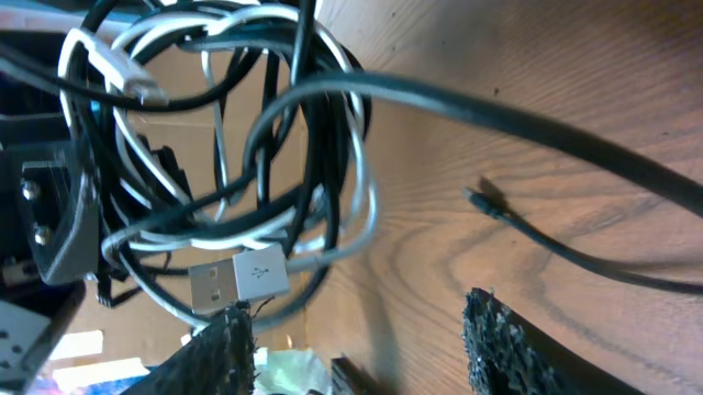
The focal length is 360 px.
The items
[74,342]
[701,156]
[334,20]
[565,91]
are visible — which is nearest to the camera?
[701,156]

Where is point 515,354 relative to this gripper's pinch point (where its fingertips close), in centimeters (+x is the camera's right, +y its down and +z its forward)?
(3.1, -0.5, -2.9)

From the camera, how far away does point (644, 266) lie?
151 mm

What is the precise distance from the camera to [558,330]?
0.633 feet

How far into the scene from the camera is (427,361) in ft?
1.081

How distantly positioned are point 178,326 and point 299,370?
0.329 m

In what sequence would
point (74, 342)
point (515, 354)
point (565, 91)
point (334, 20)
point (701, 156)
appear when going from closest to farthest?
point (515, 354) < point (701, 156) < point (565, 91) < point (334, 20) < point (74, 342)

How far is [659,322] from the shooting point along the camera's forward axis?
14.6 cm

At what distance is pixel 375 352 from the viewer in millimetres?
457

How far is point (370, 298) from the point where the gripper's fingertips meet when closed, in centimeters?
39.8

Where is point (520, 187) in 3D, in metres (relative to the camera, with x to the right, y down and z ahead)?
(0.106, -0.005, 0.220)

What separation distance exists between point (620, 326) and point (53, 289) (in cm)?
33.5

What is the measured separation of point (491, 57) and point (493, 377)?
23.2cm

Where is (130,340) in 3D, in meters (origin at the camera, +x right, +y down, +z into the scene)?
(-0.508, 0.338, 0.822)

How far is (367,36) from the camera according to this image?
1.620ft

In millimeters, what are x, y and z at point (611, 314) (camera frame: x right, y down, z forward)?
(123, 56, 165)

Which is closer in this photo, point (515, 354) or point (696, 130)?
point (515, 354)

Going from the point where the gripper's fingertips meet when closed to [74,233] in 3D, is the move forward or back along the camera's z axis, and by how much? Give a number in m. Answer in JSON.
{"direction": "forward", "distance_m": 0.047}

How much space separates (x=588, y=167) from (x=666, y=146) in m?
0.035

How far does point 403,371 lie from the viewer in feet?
1.240

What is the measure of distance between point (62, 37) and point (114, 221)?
11.2 cm

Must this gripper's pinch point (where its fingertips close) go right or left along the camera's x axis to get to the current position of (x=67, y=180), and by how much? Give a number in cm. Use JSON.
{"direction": "left", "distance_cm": 12.2}

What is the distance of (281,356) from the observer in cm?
94.0

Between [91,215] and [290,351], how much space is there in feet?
2.968

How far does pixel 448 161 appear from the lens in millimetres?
298

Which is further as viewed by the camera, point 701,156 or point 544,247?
point 544,247
